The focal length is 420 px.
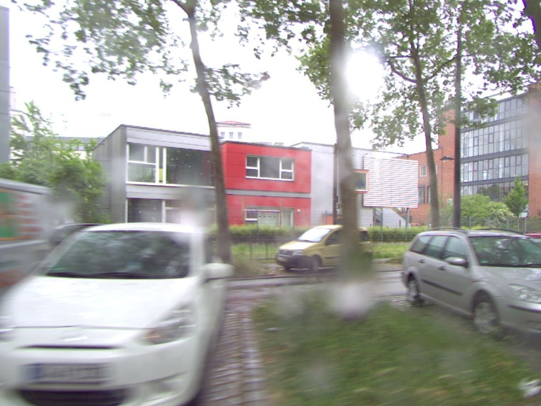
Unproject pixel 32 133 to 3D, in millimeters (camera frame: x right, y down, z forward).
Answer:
(-17346, -4826, 30605)

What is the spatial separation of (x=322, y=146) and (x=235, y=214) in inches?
364

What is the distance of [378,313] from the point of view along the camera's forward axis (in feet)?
21.5

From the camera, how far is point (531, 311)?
5.17 m

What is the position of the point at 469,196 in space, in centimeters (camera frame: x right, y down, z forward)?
(2082, -57, 4532)

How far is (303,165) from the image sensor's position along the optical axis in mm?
32331

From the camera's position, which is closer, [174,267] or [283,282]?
[174,267]

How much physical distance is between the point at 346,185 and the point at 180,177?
3671 centimetres

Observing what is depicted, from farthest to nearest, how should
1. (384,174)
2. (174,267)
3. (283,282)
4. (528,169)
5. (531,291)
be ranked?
(528,169)
(384,174)
(283,282)
(531,291)
(174,267)

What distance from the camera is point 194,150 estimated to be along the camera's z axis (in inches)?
1198

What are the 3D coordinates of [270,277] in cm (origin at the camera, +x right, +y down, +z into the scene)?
(-2, 213, 1265)

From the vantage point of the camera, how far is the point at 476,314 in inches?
233

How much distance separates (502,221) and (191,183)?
92.4 ft

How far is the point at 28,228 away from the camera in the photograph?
5.07m

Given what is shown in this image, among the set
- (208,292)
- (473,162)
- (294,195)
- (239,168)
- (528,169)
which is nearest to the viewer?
(208,292)

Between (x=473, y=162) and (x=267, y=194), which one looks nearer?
(x=267, y=194)

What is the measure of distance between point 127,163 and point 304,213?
43.4 ft

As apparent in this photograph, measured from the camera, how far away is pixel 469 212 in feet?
146

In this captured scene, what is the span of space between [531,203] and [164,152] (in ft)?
142

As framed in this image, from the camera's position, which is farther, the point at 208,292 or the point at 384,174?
the point at 384,174

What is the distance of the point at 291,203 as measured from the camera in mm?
31797

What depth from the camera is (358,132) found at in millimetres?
5788

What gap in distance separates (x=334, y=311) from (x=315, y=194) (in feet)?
88.5
